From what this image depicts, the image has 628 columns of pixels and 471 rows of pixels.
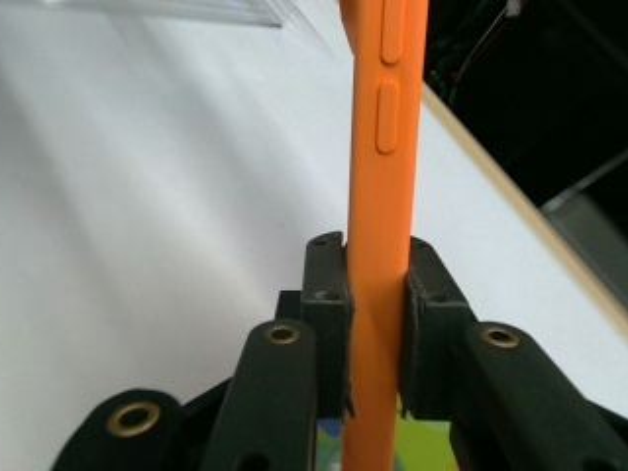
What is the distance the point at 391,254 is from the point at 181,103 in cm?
19.1

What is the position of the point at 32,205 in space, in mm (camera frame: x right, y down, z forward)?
(-105, -11, 160)

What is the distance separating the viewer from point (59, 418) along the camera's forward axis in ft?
0.419

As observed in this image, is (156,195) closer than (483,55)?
Yes

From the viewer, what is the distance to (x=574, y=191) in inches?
50.00

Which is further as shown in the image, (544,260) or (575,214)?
(575,214)

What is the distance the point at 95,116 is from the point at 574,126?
1361 mm

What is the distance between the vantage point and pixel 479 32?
1.364 metres

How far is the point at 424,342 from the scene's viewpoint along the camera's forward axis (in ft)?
0.241

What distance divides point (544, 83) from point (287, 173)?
4.260 feet

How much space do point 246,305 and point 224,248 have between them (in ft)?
0.094

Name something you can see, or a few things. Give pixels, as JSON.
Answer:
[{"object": "orange phone case", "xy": [377, 177]}]

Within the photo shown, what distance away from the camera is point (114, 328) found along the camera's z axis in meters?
0.150

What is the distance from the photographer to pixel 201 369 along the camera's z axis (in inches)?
6.19

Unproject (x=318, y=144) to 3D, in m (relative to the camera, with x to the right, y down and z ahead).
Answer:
(0.003, -0.059, 0.278)

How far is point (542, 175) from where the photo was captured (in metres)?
1.320

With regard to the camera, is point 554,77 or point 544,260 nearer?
point 544,260

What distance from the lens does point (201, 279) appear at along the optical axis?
0.586 ft
